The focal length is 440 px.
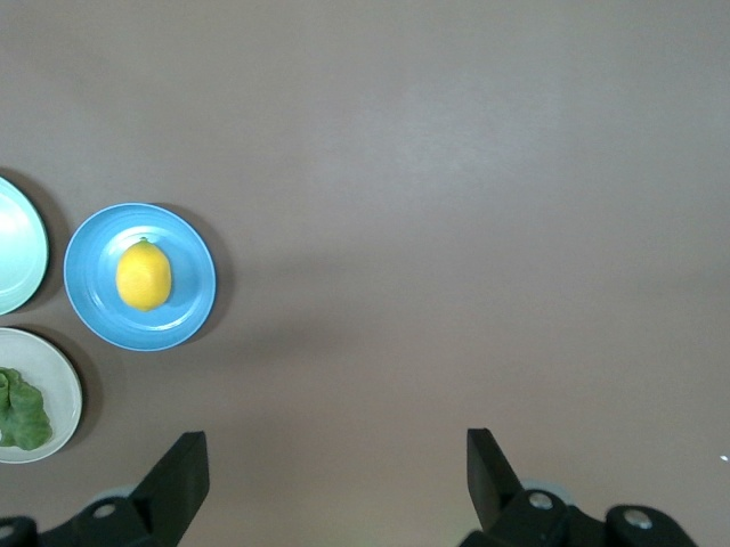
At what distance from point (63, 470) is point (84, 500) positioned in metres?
0.057

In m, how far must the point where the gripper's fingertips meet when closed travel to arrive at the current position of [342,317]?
0.443

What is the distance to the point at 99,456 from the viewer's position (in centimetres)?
64.4

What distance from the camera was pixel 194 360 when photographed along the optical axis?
24.32 inches

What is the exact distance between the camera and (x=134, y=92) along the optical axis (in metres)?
0.556

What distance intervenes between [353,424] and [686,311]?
0.490 metres

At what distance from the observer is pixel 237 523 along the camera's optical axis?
0.662 metres

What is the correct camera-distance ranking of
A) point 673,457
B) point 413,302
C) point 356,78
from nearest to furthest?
point 356,78, point 413,302, point 673,457

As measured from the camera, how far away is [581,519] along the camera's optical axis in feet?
0.340

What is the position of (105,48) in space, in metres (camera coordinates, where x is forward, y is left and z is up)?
(0.546, 0.328, 0.284)

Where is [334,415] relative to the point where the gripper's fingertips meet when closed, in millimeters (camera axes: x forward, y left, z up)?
(467, 37, -141)

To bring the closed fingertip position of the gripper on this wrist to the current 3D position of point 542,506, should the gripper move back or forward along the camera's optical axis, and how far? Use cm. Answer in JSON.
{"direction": "back", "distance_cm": 6.3}

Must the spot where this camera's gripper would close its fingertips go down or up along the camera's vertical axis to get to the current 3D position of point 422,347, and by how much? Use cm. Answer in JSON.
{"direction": "down", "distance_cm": 4.0}

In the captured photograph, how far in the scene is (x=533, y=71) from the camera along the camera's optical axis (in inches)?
21.68

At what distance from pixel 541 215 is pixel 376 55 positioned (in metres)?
0.295

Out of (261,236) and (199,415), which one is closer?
(261,236)

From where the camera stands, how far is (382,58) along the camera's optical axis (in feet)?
1.800

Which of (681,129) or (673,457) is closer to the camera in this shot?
(681,129)

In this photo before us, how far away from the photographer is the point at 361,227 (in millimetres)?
585

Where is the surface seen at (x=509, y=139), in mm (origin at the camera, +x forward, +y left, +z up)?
(566, -182, 175)

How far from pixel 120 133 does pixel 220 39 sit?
6.97 inches

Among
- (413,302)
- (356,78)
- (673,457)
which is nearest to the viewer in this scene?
(356,78)

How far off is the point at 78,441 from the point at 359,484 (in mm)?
418

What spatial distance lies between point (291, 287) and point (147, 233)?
0.202 metres

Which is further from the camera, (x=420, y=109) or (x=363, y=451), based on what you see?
(x=363, y=451)

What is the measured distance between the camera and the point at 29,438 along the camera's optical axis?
0.618 m

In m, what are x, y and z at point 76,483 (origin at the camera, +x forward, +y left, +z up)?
(0.651, 0.434, -0.311)
